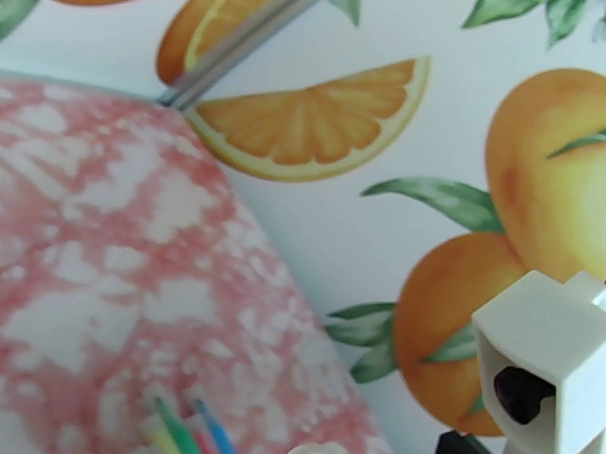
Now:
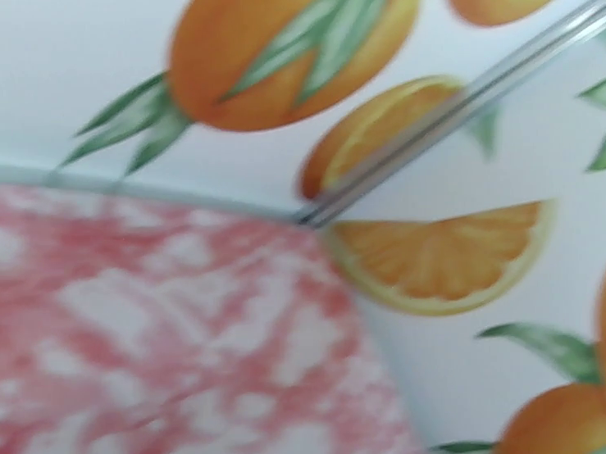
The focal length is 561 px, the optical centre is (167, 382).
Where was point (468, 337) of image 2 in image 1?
[350, 196]
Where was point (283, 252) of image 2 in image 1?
[145, 126]
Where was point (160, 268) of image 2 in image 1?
[13, 132]
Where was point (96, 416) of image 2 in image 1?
out of view
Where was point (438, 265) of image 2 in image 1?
[310, 130]
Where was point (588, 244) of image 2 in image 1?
[469, 95]
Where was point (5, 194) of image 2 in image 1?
out of view
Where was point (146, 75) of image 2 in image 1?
out of view
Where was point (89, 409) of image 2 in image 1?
out of view
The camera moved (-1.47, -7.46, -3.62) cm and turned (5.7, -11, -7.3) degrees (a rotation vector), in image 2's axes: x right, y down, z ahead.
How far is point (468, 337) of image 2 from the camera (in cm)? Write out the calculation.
Match in image 1: (350, 196)
Lens distortion: too large to triangulate
Depth: about 65.0 cm
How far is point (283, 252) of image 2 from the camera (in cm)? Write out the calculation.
Match in image 1: (145, 126)
Lens distortion: too large to triangulate
Depth: about 65.4 cm
